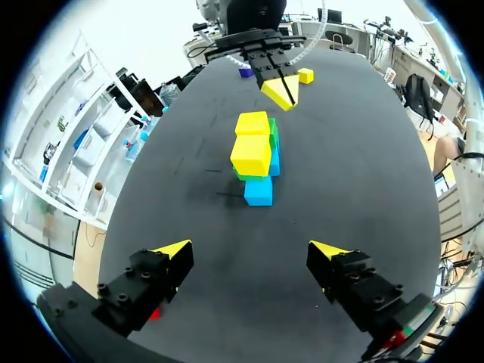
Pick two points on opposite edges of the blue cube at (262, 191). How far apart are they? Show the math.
Real span ≈ 3.2 cm
Edge pixels: (245, 191), (272, 191)
Span in pixels = 272 − 245 = 27 px
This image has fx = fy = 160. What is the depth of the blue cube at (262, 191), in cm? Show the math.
Distance = focal length × real span / span in pixels = 160 × 3.2 / 27 = 19.0 cm
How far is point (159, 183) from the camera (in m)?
0.273
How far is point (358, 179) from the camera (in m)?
0.190
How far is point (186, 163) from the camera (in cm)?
27.7
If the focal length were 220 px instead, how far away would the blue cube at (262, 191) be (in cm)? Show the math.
Distance = focal length × real span / span in pixels = 220 × 3.2 / 27 = 26.1 cm
